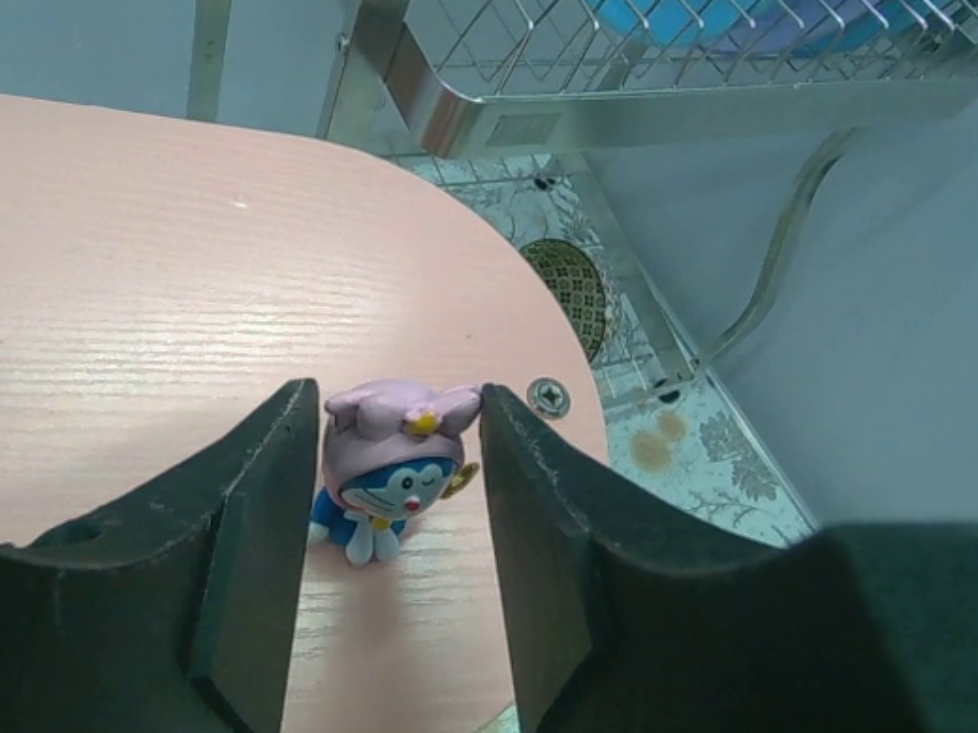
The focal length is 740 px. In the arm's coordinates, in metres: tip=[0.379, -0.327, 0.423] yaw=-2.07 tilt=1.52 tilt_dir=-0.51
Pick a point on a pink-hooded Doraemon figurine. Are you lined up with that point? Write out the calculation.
Pink-hooded Doraemon figurine: pixel (392, 435)
Going straight down, the gripper lands at: (397, 398)
Gap right in the picture ≈ -0.003 m
Gap up in the picture ≈ -0.012 m
Picture right, in the arm's axes = (cos(yaw), sin(yaw)) = (cos(-2.07), sin(-2.07)) = (-0.479, -0.878)
Picture up, in the arm's axes = (-sin(yaw), cos(yaw)) = (0.878, -0.479)
Move = gap right × picture right + gap up × picture up = -0.003 × (-0.479, -0.878) + (-0.012) × (0.878, -0.479) = (-0.009, 0.008) m
Target = tip + move = (0.379, -0.327) + (-0.009, 0.008) = (0.370, -0.319) m
Distance to move = √((-0.009)² + 0.008²) = 0.012 m
Lined up (within 0.02 m)? 0.012 < 0.02, so yes
